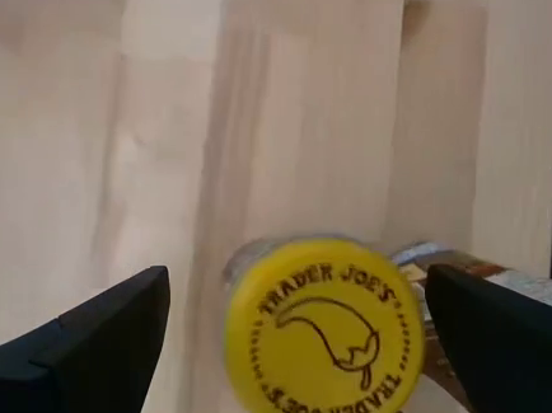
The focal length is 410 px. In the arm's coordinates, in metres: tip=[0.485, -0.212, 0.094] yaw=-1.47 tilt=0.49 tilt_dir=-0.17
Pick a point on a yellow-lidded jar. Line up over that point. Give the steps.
Yellow-lidded jar: pixel (324, 339)
Spot straight below the gripper: (293, 288)
Error right in the picture ≈ 0.004 m
Error up in the picture ≈ -0.010 m
Picture right, in the arm's axes = (cos(yaw), sin(yaw)) = (cos(-1.47), sin(-1.47)) = (0.101, -0.995)
Picture up, in the arm's axes = (-sin(yaw), cos(yaw)) = (0.995, 0.101)
Move = error right · picture right + error up · picture up = 0.004 · (0.101, -0.995) + (-0.010) · (0.995, 0.101) = (-0.010, -0.005) m
Target = tip + move = (0.485, -0.212) + (-0.010, -0.005) = (0.475, -0.217) m
Distance to move = √((-0.010)² + (-0.005)²) = 0.011 m
Already lined up (within 0.02 m)? 0.011 < 0.02, so yes
